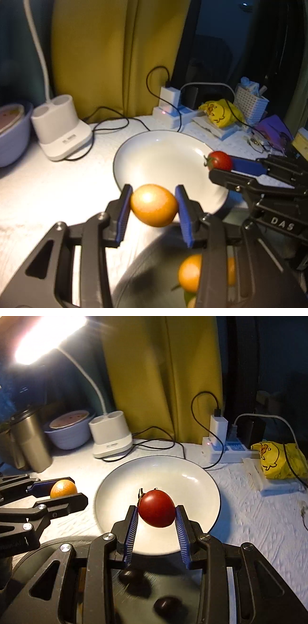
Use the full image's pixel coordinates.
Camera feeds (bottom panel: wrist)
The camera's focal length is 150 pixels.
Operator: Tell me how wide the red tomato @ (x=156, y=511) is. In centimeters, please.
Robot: 3 cm
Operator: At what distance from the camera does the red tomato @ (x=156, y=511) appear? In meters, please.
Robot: 0.11 m
